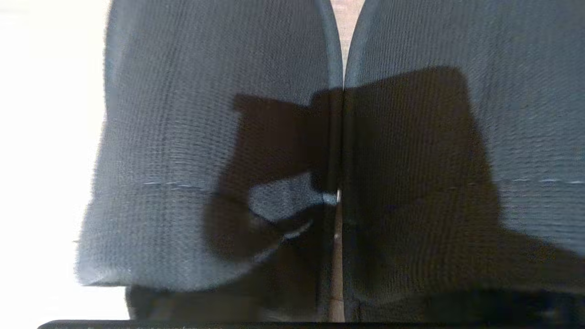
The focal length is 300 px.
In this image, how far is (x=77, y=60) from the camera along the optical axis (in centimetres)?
13.8

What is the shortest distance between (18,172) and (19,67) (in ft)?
0.165

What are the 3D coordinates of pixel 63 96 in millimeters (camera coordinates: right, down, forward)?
(-109, -32, 138)

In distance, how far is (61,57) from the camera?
0.139 m

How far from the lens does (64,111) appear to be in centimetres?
13.7

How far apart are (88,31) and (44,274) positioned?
114mm

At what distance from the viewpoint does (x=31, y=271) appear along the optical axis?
0.438ft

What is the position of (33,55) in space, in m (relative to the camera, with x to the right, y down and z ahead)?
(-0.126, -0.053, 0.141)

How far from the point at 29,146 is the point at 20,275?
0.060 meters

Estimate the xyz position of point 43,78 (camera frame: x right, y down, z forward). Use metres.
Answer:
(-0.120, -0.041, 0.139)

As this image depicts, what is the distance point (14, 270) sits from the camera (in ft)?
0.441

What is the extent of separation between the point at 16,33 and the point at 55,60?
26mm

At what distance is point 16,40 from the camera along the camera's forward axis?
0.467 feet

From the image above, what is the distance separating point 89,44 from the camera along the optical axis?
0.453 feet

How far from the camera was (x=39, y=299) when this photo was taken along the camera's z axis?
13.2cm

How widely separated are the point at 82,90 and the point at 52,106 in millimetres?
16

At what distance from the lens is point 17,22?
14.3cm
